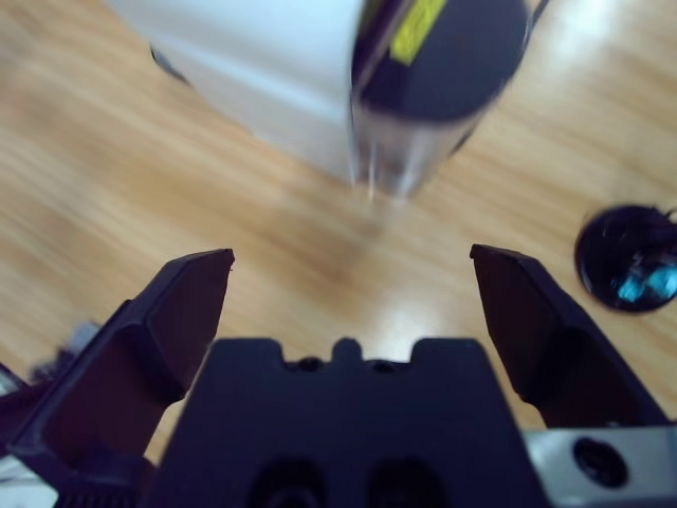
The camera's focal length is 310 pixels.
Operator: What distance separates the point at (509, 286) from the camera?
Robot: Estimated at 9.9 cm.
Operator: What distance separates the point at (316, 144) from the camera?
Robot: Estimated at 25.6 cm.
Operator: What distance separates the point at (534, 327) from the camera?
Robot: Estimated at 8.5 cm.
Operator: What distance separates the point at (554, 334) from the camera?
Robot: Estimated at 7.7 cm.
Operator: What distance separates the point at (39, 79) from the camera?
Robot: Estimated at 36.0 cm.
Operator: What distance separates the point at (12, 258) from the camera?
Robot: Estimated at 35.6 cm.
